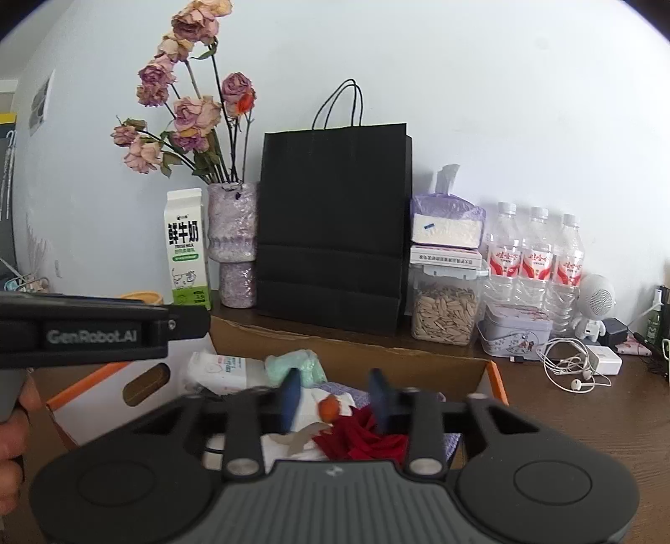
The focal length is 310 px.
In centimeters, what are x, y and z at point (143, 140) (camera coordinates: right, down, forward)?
(-34.7, -29.0, 42.4)

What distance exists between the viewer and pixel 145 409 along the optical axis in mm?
250

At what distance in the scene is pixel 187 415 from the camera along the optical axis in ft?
0.24

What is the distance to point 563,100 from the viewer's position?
0.36m

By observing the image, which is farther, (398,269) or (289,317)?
(289,317)

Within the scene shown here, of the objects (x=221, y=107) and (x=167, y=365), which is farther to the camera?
(x=221, y=107)

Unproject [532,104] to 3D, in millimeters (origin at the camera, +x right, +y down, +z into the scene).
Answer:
(351, -353, 389)

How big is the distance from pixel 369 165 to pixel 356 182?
1.31 inches

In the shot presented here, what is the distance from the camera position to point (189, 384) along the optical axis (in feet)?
0.82

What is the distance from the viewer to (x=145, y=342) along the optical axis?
103mm

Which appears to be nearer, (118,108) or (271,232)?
(271,232)

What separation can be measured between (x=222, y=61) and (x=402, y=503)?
836mm

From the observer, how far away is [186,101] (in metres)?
0.38

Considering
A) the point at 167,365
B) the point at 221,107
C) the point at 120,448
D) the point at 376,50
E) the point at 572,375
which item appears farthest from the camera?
the point at 376,50

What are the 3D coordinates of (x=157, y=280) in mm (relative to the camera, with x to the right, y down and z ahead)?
(-519, -61, 800)

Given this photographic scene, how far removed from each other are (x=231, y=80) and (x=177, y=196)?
0.24m

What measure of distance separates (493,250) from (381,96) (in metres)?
0.34

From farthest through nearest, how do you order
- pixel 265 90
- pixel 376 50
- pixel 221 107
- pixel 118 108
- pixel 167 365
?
1. pixel 118 108
2. pixel 265 90
3. pixel 376 50
4. pixel 221 107
5. pixel 167 365

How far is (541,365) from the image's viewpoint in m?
0.38

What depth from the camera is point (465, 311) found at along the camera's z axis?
1.418ft

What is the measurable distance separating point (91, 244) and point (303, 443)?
1208 millimetres

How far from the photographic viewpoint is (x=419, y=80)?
44.6cm

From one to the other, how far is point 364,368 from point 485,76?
0.54 m
